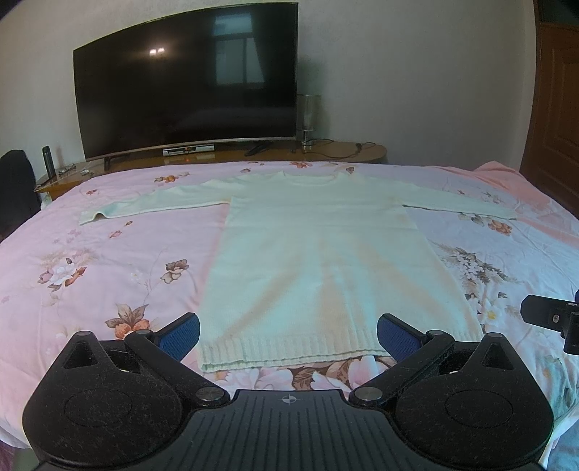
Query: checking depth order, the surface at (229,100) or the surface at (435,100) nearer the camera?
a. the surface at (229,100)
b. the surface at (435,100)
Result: a. the surface at (229,100)
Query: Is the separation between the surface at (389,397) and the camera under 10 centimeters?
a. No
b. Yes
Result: b. Yes
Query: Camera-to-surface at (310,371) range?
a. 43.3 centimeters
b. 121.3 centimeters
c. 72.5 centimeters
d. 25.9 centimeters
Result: d. 25.9 centimeters
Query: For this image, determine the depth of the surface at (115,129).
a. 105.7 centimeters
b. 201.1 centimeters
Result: a. 105.7 centimeters
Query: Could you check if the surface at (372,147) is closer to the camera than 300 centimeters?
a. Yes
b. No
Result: a. Yes
